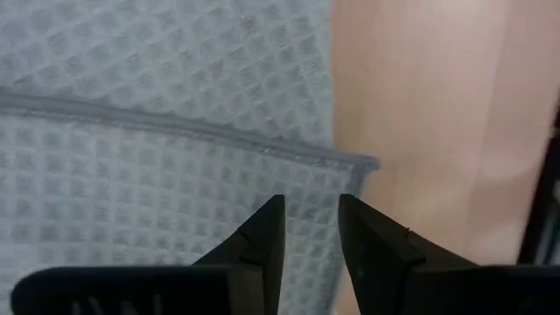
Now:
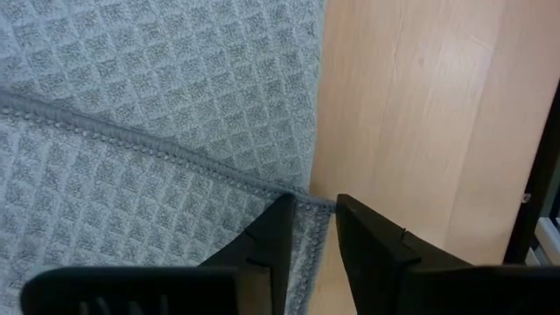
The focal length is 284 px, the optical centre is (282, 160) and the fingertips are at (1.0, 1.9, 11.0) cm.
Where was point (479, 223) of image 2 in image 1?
[508, 163]
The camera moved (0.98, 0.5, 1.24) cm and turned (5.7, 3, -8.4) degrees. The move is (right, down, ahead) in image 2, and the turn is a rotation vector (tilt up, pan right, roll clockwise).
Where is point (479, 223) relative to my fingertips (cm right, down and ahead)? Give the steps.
Match in image 1: (508, 163)
Lens distortion: small
With the camera's turn undone = (508, 163) rotated by (-5.7, -3, 8.4) degrees = (482, 222)
Parallax in x = 482 - 479 = 3 px, too small to triangulate
Depth by eye ≈ 13.8 cm
Right of the camera = (x - centre x) × depth / focal length = (479 - 282) × 13.8 / 284 = 9.6 cm
Down from the camera = (y - centre y) × depth / focal length = (223 - 160) × 13.8 / 284 = 3.1 cm
Offset = (right, down, depth) - fingertips = (9.6, 3.1, 13.8) - (1.0, 1.9, 11.0) = (8.6, 1.2, 2.8) cm
Would the fingertips close on that exact spot? no
